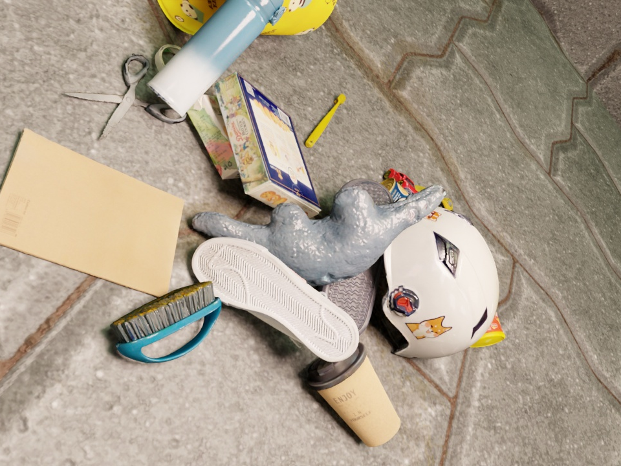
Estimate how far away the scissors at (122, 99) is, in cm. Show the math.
Edges: (68, 96), (140, 54)
True span across the line of sight: about 11.5 cm
Span in pixels = sqrt((140 - 68)^2 + (96 - 54)^2) = 83 px
Focal length: about 590 px
Depth = focal length * true span / span in pixels = 590 * 11.5 / 83 = 81.7 cm
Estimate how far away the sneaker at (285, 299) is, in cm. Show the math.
Edges: (195, 250), (359, 343)
True span across the line of sight: about 24.7 cm
Span in pixels = sqrt((359 - 195)^2 + (343 - 250)^2) = 189 px
Depth = focal length * true span / span in pixels = 590 * 24.7 / 189 = 77.1 cm
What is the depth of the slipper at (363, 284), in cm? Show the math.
Edges: (374, 180), (343, 310)
True span across the line of sight: about 21.1 cm
Span in pixels = sqrt((374 - 343)^2 + (310 - 180)^2) = 134 px
Depth = focal length * true span / span in pixels = 590 * 21.1 / 134 = 92.9 cm
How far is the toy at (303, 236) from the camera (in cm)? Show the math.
Edges: (197, 230), (443, 188)
True span across the line of sight: about 34.9 cm
Span in pixels = sqrt((443 - 197)^2 + (230 - 188)^2) = 250 px
Depth = focal length * true span / span in pixels = 590 * 34.9 / 250 = 82.4 cm
